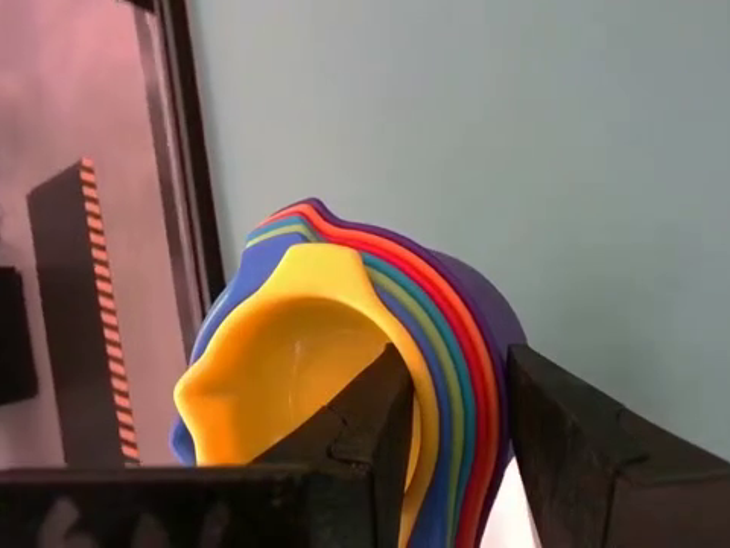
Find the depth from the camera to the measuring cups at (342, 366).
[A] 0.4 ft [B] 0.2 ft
A
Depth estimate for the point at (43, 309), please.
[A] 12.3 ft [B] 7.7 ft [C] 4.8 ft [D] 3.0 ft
B
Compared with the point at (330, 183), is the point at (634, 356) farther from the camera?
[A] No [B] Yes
A
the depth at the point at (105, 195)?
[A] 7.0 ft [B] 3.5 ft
A
